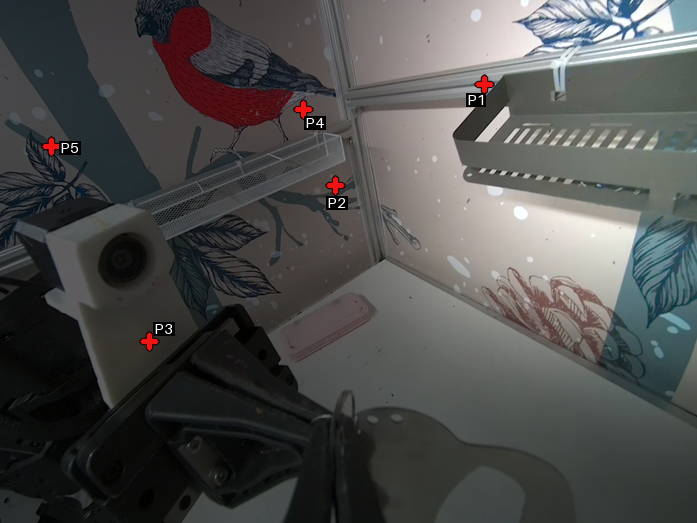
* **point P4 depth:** 69.5 cm
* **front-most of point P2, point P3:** point P3
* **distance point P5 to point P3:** 55.9 cm
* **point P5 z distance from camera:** 48.0 cm
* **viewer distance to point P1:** 44.9 cm
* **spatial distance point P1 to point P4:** 39.7 cm
